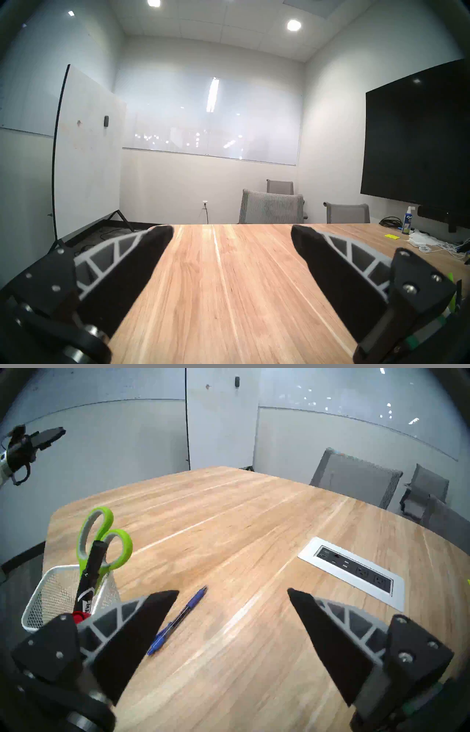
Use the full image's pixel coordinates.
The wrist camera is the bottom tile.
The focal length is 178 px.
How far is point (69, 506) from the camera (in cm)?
57.8
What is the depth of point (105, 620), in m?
0.069
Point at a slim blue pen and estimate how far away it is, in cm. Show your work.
Location: (177, 619)
Edges: (147, 654), (205, 585)
Size in pixels = √((205 − 147)² + (654 − 585)²) = 90 px
Real size ≈ 13.8 cm
Distance = focal length × real size ÷ size in pixels = 178 × 13.8 ÷ 90 = 27.3 cm
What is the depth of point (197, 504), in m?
0.611
